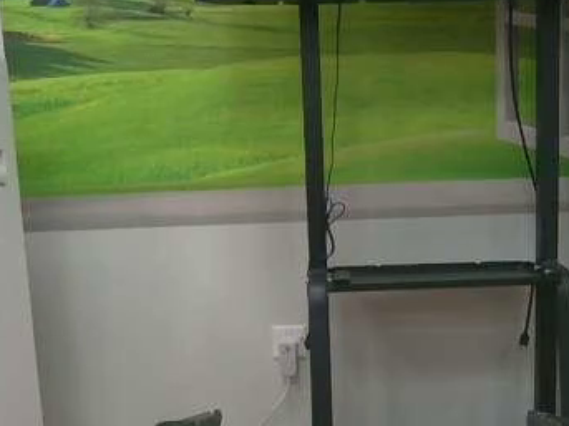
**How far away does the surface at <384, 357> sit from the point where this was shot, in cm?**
The surface at <384, 357> sits about 157.5 cm away.

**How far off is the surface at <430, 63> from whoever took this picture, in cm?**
It's roughly 152.1 cm from the lens.

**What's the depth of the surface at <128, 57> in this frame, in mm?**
Roughly 1605 mm from the viewpoint.

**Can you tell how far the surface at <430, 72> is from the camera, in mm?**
1522 mm or so.

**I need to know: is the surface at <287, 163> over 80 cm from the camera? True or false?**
True

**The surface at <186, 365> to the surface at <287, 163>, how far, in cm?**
Straight line: 56.9 cm.

